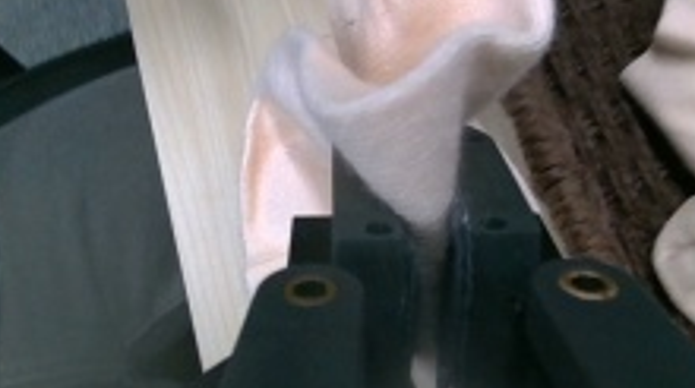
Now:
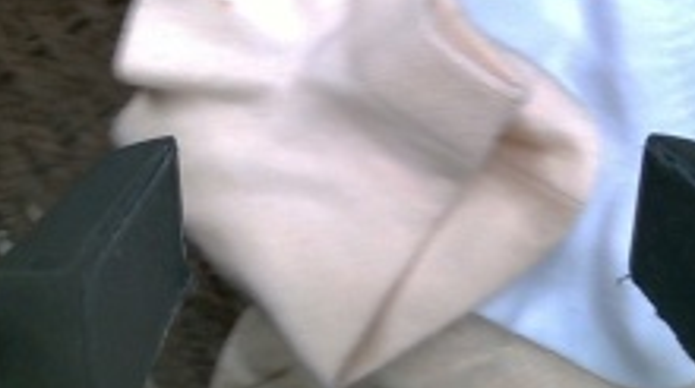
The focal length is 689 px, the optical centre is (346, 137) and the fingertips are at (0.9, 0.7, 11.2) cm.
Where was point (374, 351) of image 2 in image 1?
out of view
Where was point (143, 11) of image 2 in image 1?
[675, 1]
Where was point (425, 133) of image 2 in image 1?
out of view
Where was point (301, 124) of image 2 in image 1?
out of view
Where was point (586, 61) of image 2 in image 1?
out of view
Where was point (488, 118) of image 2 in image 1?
out of view
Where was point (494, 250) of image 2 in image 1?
out of view
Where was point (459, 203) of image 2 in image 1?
out of view
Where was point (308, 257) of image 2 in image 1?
out of view
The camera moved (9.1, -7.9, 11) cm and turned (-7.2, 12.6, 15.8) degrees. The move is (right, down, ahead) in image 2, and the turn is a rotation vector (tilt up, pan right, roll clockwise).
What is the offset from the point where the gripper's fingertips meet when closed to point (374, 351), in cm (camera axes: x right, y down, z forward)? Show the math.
Match in image 1: out of view, so can't triangulate
Depth by eye ≈ 14.5 cm
Right of the camera = (x - centre x) × depth / focal length = (374 - 346) × 14.5 / 689 = 0.6 cm
Down from the camera = (y - centre y) × depth / focal length = (351 - 137) × 14.5 / 689 = 4.5 cm
Offset = (right, down, depth) - fingertips = (0.6, 4.5, 14.5) - (0.9, 0.7, 11.2) = (-0.3, 3.8, 3.3) cm
Between the fingers? no
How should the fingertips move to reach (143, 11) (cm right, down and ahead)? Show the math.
Match in image 1: (675, 1)
Lens distortion: small
With the camera's turn undone = (675, 1) rotated by (7.2, -12.6, -15.8) degrees = (457, -141)
Shift in x = 457 - 143 = 314 px
Pixels from centre = 457 - 346 = 111 px
Depth = (focal length × move right - pixels from centre × move ahead) / shift = (689 × 9.1 - 111 × 11) / 314 = (6269.9 - 1221) / 314 = 5048.9 / 314 = 16.1 cm
Right of the camera = (x - centre x) × depth / focal length = (143 - 346) × 16.1 / 689 = -4.7 cm
Down from the camera = (y - centre y) × depth / focal length = (11 - 137) × 16.1 / 689 = -2.9 cm
Offset = (right, down, depth) - fingertips = (-4.7, -2.9, 16.1) - (0.9, 0.7, 11.2) = (-5.6, -3.6, 4.9) cm
Between the fingers? no
